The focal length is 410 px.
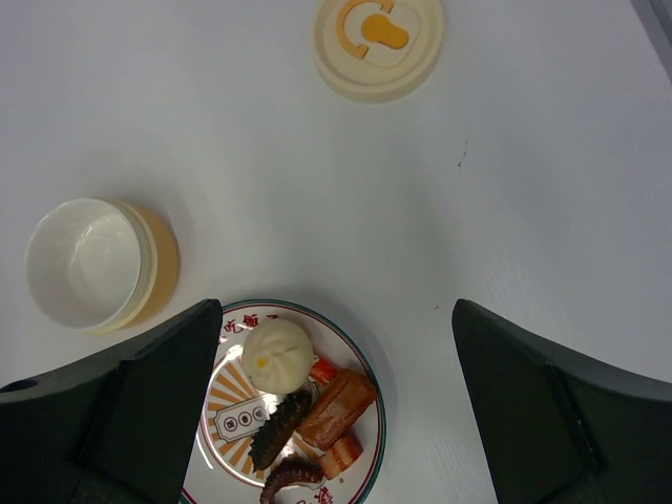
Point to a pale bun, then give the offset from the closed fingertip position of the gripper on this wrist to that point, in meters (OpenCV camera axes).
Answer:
(274, 354), offset (-0.047, 0.054, 0.158)

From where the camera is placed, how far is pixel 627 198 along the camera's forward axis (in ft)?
1.068

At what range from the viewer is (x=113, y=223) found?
373 millimetres

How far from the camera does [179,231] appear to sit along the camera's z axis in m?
0.381

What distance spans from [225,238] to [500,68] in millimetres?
282

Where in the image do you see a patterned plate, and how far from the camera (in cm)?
(380,419), 32.0 cm

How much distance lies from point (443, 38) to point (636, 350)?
0.302m

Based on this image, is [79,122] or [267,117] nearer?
[267,117]

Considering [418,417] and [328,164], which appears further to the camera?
[328,164]

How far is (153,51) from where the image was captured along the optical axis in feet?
1.317

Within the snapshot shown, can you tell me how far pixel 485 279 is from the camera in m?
0.337

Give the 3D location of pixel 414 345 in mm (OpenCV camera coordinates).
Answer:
(61, 74, 342)

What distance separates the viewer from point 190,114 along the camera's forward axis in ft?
1.277

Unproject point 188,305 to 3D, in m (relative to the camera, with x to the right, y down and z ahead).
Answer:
(-0.138, 0.044, 0.374)

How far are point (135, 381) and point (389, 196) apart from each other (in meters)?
0.291

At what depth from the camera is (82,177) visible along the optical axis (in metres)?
0.401

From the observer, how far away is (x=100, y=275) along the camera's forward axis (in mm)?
378

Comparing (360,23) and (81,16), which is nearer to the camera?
(360,23)

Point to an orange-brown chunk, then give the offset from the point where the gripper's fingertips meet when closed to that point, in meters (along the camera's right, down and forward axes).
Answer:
[338,407], offset (0.001, 0.098, 0.168)

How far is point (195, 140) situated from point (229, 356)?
7.98 inches
